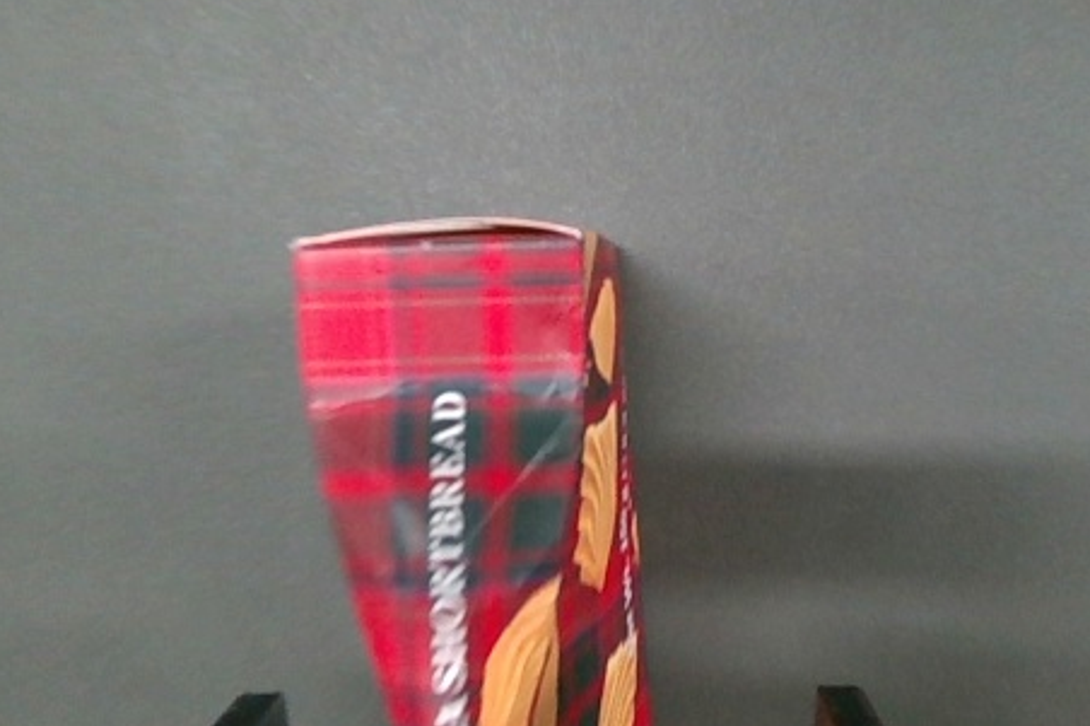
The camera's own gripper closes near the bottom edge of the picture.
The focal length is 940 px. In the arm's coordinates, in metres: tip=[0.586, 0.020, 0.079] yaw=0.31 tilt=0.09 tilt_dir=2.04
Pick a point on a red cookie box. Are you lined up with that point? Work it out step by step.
Red cookie box: at (471, 507)
Spot straight below the gripper: (545, 698)
Offset right in the image ≈ -0.006 m
Offset up in the image ≈ 0.041 m
Image right, in the arm's axes = (cos(yaw), sin(yaw)) = (cos(0.31), sin(0.31)) = (0.952, 0.305)
Image up, in the arm's axes = (-sin(yaw), cos(yaw)) = (-0.305, 0.952)
Move = offset right * image right + offset up * image up = -0.006 * (0.952, 0.305) + 0.041 * (-0.305, 0.952) = (-0.018, 0.037) m
Target = tip + move = (0.586, 0.020) + (-0.018, 0.037) = (0.568, 0.057) m
Length of the move = sqrt((-0.018)^2 + 0.037^2) = 0.041 m
Lined up (within 0.02 m)? 0.041 >= 0.02, so no
